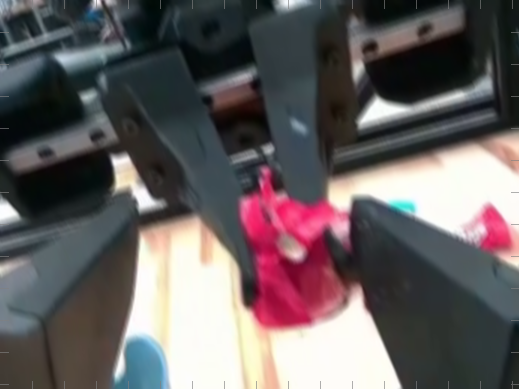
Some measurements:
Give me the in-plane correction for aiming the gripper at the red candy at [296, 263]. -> Right by 1.1 cm; down by 0.8 cm
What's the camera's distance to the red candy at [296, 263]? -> 10.7 cm
